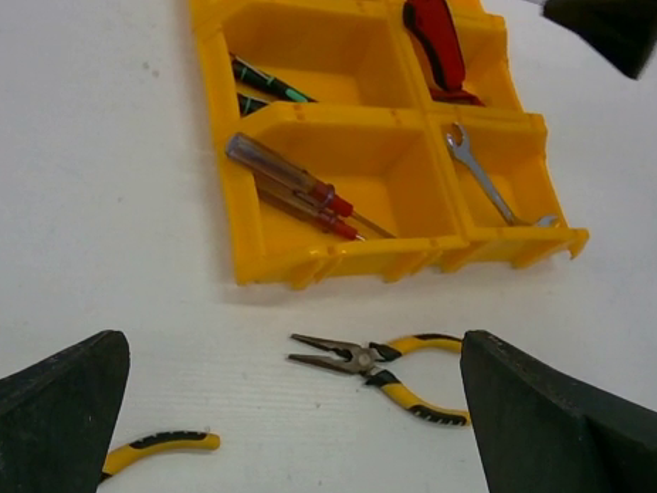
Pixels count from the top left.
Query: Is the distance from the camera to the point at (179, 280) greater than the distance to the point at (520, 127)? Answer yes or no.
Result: no
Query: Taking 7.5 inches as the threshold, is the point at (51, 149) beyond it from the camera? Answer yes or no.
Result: yes
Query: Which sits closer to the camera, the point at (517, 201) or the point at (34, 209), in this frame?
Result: Out of the point at (517, 201) and the point at (34, 209), closest to the camera is the point at (34, 209).
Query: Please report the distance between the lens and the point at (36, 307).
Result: Along the camera's viewing axis, the point at (36, 307) is 15 inches out.
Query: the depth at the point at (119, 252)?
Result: The camera sees the point at (119, 252) at a depth of 16 inches.
